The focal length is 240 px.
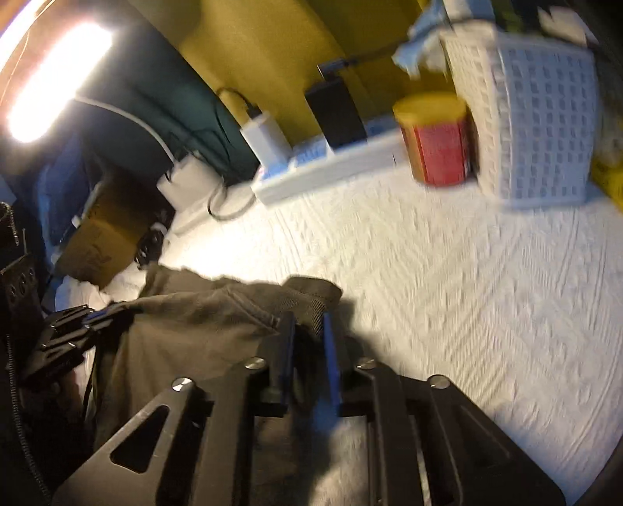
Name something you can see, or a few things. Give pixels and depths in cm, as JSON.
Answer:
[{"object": "white textured bedcover", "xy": [447, 273], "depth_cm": 12.8}]

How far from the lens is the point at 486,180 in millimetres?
120

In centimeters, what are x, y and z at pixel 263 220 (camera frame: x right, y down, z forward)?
(-4.9, -3.5, 25.1)

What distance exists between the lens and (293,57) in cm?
16.3

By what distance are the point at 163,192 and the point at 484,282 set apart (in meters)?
0.403

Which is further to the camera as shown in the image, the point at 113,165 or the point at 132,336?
the point at 113,165

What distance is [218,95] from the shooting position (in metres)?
0.209

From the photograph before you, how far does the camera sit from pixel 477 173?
0.461 ft

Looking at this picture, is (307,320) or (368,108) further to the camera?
(368,108)

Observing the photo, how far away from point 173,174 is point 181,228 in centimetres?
8.5

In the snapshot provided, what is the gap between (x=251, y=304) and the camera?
149 mm

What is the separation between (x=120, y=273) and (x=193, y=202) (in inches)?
8.79

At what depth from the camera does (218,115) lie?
24.8cm

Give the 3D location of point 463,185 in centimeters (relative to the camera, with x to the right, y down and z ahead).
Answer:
(12.2, -5.4, 15.7)

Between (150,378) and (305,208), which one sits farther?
(305,208)

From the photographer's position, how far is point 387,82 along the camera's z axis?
0.545 feet

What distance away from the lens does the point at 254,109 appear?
0.710 ft

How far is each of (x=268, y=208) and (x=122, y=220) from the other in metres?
0.318
